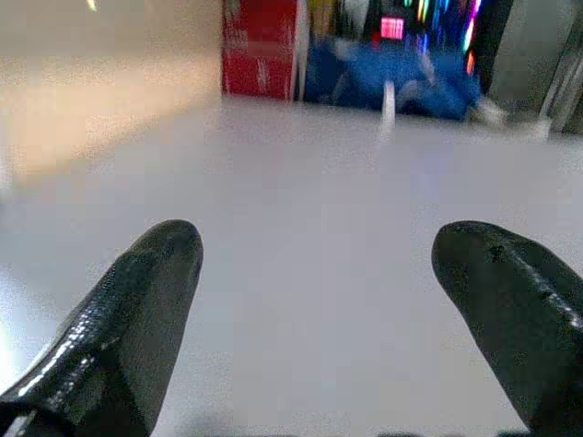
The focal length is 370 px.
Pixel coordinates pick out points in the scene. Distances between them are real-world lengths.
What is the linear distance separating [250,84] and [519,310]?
82.3 cm

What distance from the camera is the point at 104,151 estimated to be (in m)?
0.389

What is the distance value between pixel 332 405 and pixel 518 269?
3.93 inches

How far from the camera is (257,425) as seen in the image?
13.3 centimetres

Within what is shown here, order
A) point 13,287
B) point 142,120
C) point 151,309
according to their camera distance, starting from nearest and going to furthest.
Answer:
point 151,309 < point 13,287 < point 142,120

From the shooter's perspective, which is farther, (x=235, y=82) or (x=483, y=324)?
(x=235, y=82)

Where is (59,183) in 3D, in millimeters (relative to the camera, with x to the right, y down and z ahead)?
(-201, -30, 318)

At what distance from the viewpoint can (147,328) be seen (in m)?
0.067

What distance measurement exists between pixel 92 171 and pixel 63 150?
1.31 inches

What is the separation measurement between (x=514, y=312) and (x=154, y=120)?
50.1cm

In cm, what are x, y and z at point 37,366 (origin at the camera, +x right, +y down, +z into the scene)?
(-3.7, 2.2, 5.4)

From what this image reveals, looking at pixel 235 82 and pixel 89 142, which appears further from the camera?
pixel 235 82

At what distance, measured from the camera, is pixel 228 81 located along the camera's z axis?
0.808m

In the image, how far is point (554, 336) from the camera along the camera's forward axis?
0.062 metres

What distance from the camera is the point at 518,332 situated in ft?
0.230

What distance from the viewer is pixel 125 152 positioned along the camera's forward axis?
0.415m

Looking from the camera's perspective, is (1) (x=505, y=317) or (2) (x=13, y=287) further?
(2) (x=13, y=287)

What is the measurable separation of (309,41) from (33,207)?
0.714m

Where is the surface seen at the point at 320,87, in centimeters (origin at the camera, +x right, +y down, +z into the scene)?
(6.8, -30.4, 84.9)

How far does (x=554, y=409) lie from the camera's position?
6.3cm

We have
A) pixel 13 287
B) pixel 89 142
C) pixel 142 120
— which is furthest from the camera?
pixel 142 120

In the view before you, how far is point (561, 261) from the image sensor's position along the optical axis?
0.071m
